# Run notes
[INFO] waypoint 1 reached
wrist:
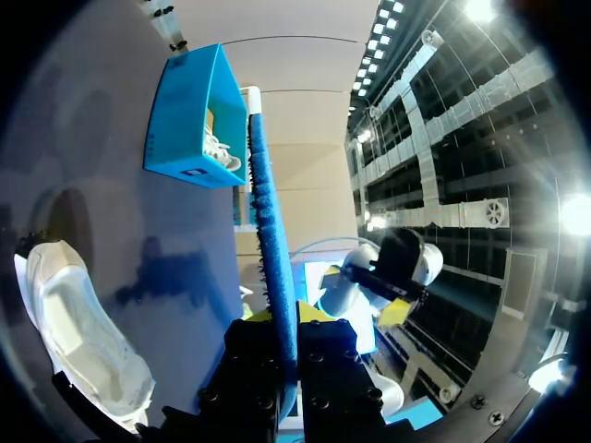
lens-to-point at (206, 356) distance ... 0.47 m
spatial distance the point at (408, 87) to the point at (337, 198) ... 4.58 m
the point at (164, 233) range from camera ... 0.37 m
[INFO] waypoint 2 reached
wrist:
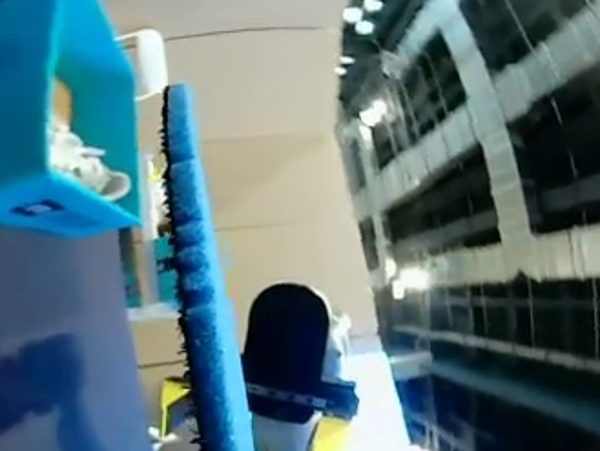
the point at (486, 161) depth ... 4.75 m
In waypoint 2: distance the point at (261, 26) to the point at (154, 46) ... 0.65 m
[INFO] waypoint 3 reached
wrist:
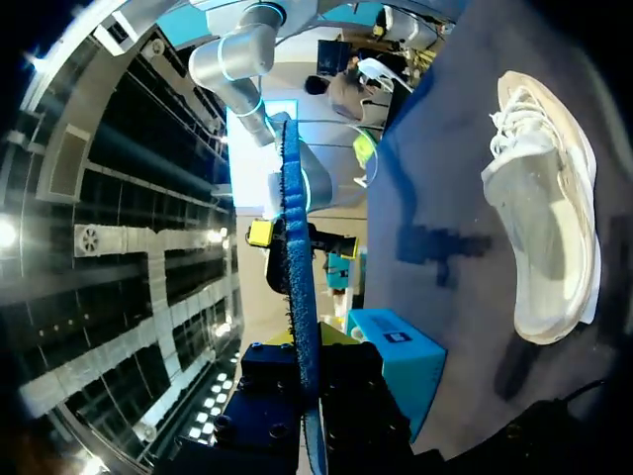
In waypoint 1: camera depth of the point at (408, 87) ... 3.69 m
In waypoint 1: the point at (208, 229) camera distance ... 0.63 m
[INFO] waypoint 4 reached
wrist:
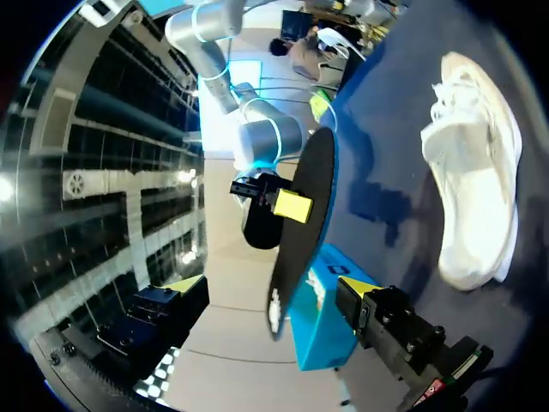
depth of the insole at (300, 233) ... 0.17 m
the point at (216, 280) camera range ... 2.43 m
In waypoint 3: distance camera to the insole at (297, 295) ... 0.07 m
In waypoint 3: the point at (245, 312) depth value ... 2.54 m
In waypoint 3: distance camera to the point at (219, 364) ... 5.67 m
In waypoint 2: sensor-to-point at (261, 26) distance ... 2.18 m
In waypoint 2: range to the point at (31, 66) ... 0.28 m
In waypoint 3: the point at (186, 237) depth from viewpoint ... 4.73 m
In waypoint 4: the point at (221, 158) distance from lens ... 2.17 m
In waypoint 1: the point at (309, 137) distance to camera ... 2.49 m
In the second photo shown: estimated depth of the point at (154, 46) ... 2.02 m
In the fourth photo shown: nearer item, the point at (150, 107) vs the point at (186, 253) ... The point at (150, 107)
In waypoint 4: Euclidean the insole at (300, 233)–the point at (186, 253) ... 7.27 m
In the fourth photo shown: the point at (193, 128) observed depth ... 5.67 m
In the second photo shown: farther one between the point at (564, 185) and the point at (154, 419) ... The point at (564, 185)
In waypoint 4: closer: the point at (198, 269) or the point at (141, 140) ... The point at (141, 140)
